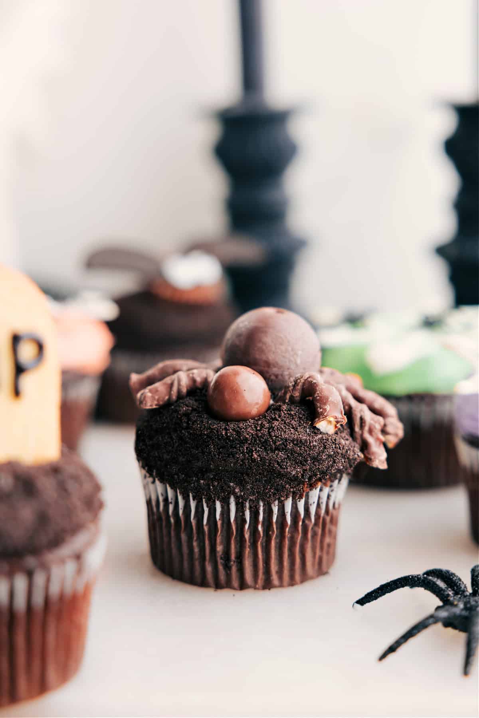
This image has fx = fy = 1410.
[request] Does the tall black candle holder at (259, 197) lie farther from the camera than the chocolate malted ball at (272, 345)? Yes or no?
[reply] Yes.
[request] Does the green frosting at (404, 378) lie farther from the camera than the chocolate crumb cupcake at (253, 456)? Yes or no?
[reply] Yes.
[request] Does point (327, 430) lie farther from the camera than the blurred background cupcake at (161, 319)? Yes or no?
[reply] No.
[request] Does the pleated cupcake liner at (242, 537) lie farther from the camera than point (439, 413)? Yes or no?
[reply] No.
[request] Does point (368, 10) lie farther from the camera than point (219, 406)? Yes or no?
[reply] Yes.
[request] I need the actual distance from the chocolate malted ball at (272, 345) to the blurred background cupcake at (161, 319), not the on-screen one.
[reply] ~15.9 cm.
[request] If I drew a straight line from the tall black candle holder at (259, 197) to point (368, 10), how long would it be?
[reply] ~11.6 cm.
